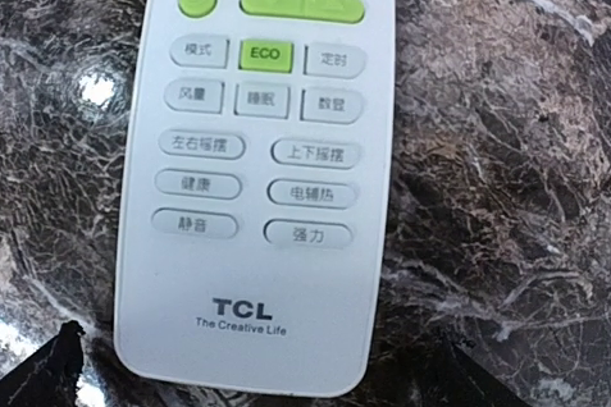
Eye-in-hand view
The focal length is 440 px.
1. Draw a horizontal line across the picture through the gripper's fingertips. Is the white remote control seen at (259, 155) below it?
No.
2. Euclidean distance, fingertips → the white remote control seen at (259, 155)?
About 5.0 cm from the white remote control seen at (259, 155).
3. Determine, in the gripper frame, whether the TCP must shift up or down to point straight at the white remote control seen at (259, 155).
In the gripper's frame, the vertical direction toward the white remote control seen at (259, 155) is up.
